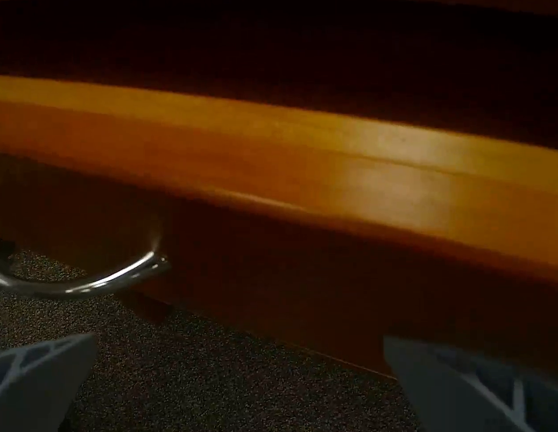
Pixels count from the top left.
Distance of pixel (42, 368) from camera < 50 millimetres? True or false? False
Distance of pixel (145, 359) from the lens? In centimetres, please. 68.1 centimetres.
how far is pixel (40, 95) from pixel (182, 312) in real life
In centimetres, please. About 64.6 centimetres, straight-line.
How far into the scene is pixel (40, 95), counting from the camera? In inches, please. 4.4 inches from the camera.
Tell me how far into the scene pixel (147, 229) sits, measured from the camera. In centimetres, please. Depth: 11.5 centimetres.
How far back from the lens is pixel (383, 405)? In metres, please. Around 0.595 metres.
